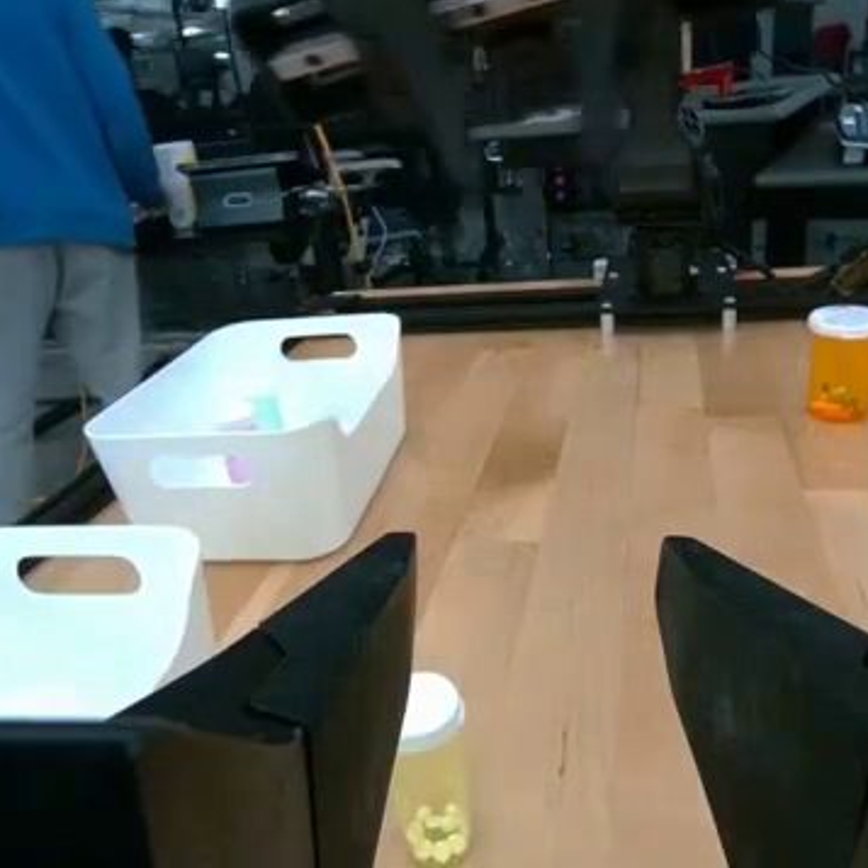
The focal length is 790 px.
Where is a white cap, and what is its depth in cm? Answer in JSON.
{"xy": [434, 706], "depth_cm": 24.4}
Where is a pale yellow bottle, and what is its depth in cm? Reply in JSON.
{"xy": [429, 796], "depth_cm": 25.3}
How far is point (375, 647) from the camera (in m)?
0.079
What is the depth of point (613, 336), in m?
0.723
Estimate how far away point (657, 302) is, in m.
0.723
